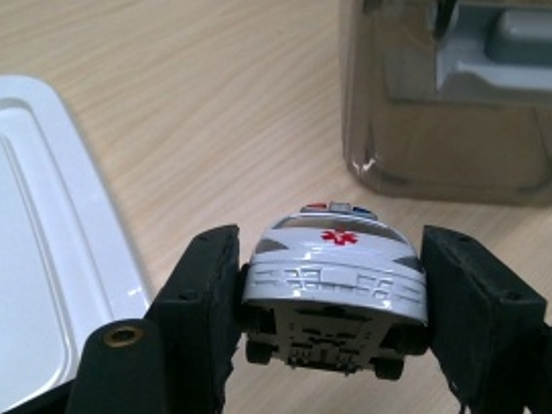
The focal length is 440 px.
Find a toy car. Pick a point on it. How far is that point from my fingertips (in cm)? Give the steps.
Where the fingertips would meet: pixel (331, 268), depth: about 11.4 cm
Toy car: pixel (333, 285), depth: about 8.6 cm
Forward = object depth - fingertip depth = 8.6 - 11.4 = -2.8 cm
Right of the fingertips: about -0.2 cm
Down from the fingertips: about 0.1 cm
Distance = sqrt(forward^2 + right^2 + down^2) = sqrt((-2.8)^2 + (-0.2)^2 + 0.1^2) = 2.8 cm
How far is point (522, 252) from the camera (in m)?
0.217
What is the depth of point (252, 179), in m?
0.238
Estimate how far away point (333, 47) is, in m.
0.297
